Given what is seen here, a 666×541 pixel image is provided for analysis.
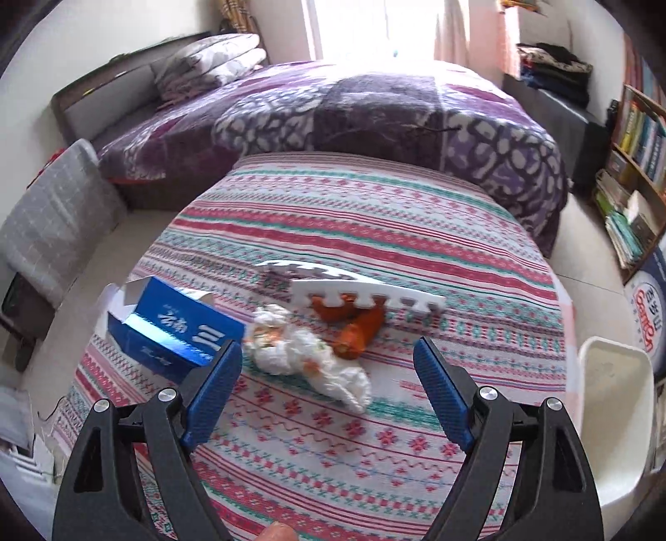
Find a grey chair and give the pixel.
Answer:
(50,225)

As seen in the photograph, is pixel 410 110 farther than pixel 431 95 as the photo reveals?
No

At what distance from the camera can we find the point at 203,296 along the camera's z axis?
0.796ft

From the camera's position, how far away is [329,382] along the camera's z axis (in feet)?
0.625

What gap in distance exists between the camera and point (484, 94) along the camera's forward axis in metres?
0.490

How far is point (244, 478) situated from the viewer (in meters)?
0.161

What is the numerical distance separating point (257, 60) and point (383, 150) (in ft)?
5.641

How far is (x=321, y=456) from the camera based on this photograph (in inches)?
6.82

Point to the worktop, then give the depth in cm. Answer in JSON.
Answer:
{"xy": [375, 232], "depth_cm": 30.9}

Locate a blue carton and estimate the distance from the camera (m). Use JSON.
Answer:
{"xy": [174, 328], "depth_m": 0.188}

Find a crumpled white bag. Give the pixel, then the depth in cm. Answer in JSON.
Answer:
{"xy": [308, 358], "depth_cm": 20.2}

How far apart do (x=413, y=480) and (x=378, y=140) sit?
20.25 inches

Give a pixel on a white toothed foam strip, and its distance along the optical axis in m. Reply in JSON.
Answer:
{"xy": [361, 293], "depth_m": 0.227}

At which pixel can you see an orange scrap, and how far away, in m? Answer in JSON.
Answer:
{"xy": [357, 333], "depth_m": 0.213}

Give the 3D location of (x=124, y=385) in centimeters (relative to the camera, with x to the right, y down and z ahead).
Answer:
(-24.8, 13.4, 21.7)

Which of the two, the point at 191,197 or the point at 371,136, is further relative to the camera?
the point at 191,197

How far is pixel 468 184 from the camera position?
37.9cm

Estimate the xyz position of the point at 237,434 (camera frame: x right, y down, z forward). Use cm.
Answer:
(-8.1, 14.2, 18.9)

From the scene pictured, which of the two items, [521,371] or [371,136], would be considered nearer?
[521,371]

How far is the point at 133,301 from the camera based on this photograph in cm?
17.6

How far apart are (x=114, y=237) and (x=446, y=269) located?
4.401 feet

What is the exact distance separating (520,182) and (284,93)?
607 millimetres

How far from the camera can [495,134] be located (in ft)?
1.162
